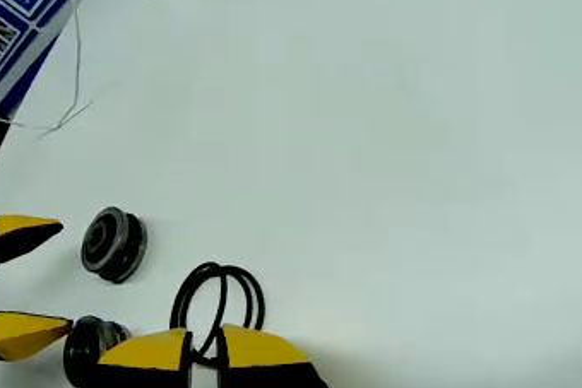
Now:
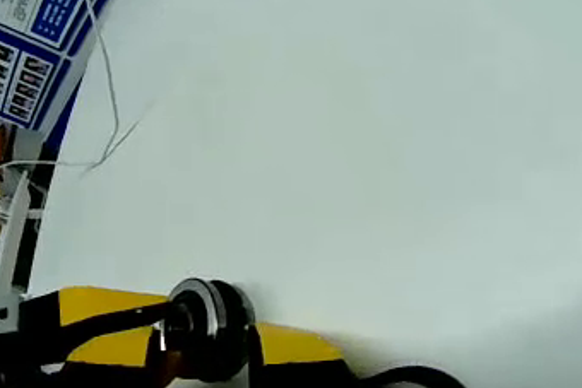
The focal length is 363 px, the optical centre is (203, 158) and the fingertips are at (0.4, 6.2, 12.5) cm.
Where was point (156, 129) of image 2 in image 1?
[114, 110]
